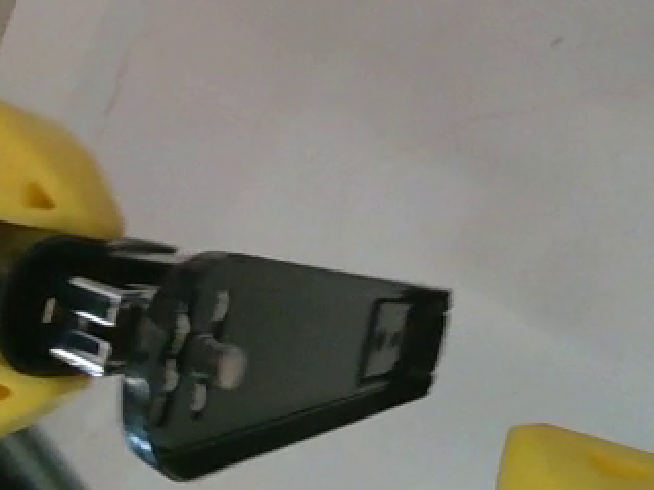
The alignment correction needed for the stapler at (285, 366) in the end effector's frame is 11 mm to the right and 34 mm down.
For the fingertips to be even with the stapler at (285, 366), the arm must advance 56 mm.
